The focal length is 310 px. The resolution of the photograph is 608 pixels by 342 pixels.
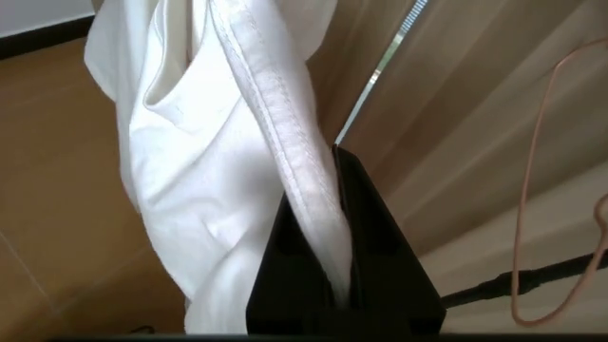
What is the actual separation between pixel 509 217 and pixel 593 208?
121 mm

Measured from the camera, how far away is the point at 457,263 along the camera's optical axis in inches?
30.80

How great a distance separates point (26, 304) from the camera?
0.909 m

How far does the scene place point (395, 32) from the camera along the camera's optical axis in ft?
1.904

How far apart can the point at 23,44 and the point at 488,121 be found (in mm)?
1688

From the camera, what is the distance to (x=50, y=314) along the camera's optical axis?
0.913m

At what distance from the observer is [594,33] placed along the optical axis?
0.406 m

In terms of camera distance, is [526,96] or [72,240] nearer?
[526,96]

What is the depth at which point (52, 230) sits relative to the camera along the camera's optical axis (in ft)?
3.362

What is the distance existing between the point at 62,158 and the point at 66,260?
404 millimetres

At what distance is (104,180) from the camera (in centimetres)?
116.8

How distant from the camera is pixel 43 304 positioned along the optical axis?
36.24 inches

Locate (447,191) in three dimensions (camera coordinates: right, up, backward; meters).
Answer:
(0.358, -0.049, -0.735)

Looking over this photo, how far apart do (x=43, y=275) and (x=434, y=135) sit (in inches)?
47.28

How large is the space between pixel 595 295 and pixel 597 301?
0.015 meters

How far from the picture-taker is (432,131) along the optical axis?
64.1 centimetres

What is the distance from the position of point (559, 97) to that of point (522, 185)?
6.49 inches

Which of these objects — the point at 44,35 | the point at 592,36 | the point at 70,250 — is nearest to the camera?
the point at 592,36

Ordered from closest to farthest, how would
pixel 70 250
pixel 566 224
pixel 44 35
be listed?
pixel 566 224 → pixel 70 250 → pixel 44 35

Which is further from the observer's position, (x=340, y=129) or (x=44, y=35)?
(x=44, y=35)

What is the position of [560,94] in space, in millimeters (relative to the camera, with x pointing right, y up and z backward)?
(406, 119, -469)

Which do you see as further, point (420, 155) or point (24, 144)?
point (24, 144)

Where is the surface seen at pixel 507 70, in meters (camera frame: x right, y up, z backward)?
(0.336, 0.162, -0.486)
